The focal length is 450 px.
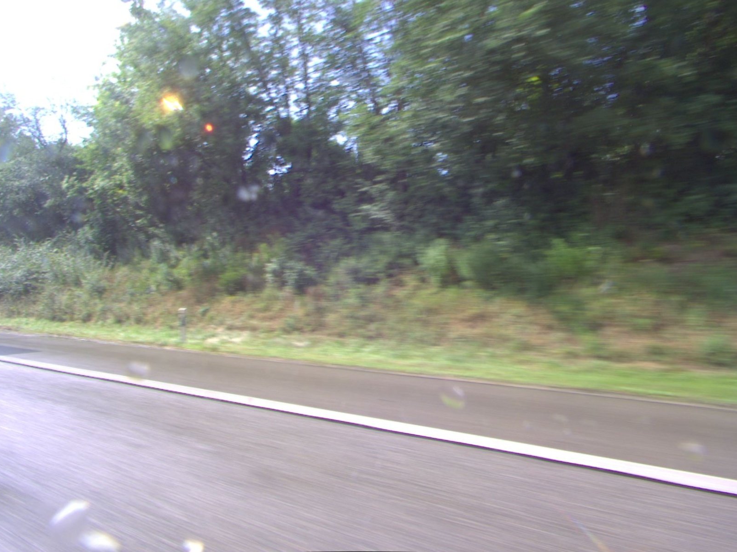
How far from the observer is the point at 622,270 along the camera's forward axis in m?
11.0

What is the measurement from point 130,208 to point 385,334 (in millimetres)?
20003

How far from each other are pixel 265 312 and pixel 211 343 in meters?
3.18

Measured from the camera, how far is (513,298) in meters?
11.4

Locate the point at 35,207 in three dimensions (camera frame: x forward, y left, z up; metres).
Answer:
(31.01, 23.21, 4.57)

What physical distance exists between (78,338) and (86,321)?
6.26m

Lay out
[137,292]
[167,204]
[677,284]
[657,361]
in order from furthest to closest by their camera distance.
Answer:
[167,204] → [137,292] → [677,284] → [657,361]

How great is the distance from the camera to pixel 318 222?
60.2ft

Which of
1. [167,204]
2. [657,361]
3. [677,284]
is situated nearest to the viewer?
[657,361]

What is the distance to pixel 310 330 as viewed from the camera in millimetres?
13307

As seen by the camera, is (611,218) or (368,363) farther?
(611,218)

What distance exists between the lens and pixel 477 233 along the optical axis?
13.6 metres

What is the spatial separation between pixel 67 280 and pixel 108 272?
2.47m

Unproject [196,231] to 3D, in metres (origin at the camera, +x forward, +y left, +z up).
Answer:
(23.74, 9.10, 2.25)

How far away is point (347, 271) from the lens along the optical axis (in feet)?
47.9

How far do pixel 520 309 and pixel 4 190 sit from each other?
116 ft

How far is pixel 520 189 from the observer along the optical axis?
51.0 ft

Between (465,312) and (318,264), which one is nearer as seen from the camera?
(465,312)

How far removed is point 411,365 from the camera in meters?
8.87

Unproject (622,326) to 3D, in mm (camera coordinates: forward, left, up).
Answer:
(9745, -5397, -1031)

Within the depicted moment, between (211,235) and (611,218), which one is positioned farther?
(211,235)

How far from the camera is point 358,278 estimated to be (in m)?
14.5

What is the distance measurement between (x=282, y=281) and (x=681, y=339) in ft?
38.3
